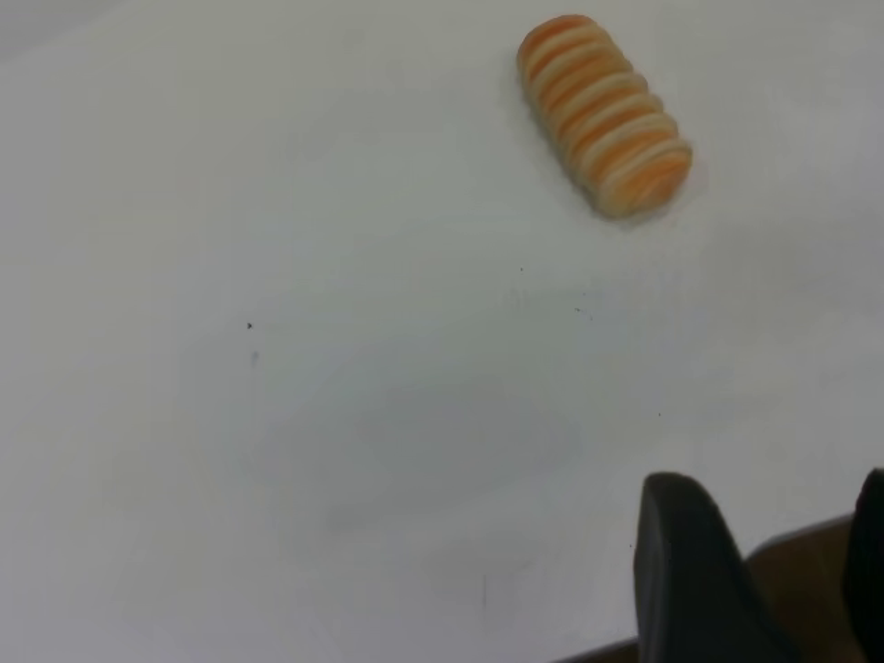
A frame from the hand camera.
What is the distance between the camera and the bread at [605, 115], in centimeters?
48.5
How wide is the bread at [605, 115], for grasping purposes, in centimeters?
6.5
